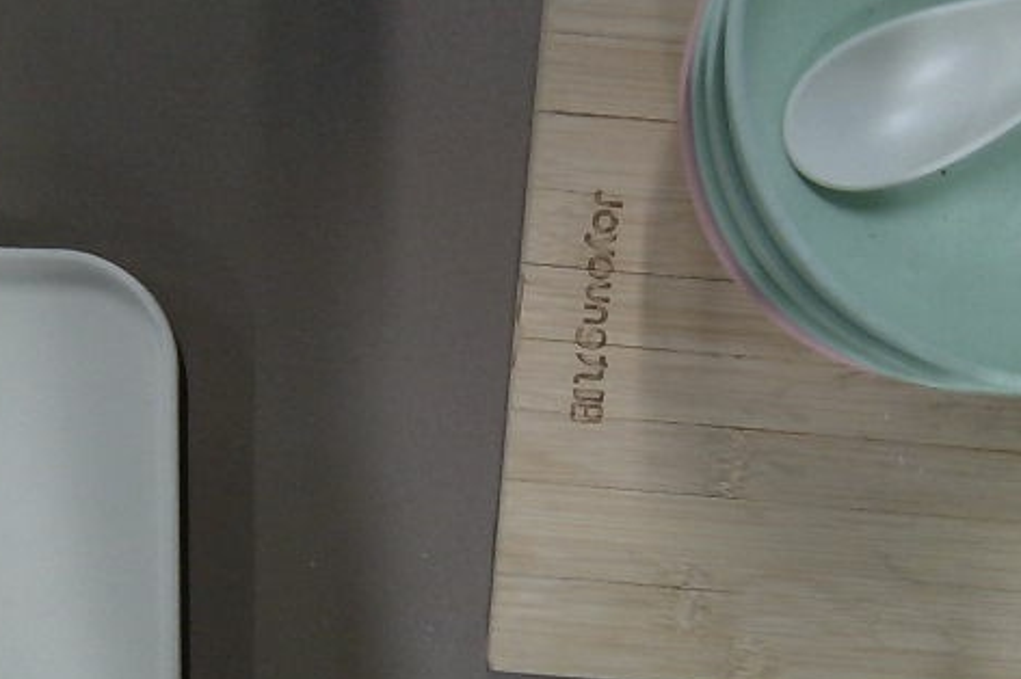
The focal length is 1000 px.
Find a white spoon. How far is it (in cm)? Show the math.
Pixel: (939, 85)
Edges: (966, 1), (1009, 131)
Size in the image = sqrt((1009 - 966)^2 + (131 - 1)^2) = 137 px
Physical size: about 3.1 cm
Distance from the camera = focal length * physical size / size in the image = 1000 * 3.1 / 137 = 22.6 cm
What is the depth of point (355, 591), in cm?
33.5
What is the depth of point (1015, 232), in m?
0.244
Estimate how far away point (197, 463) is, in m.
0.329
